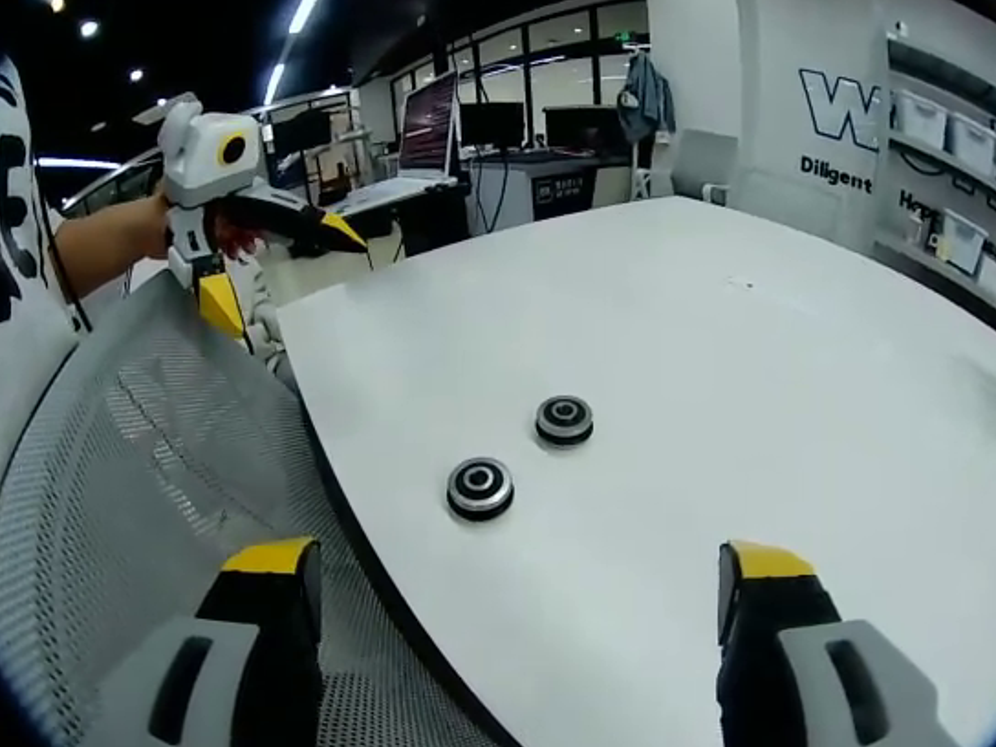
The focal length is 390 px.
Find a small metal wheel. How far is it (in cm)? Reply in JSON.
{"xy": [480, 491], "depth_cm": 23.3}
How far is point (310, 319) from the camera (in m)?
0.505
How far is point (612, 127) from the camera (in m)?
2.239
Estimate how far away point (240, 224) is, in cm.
25.5
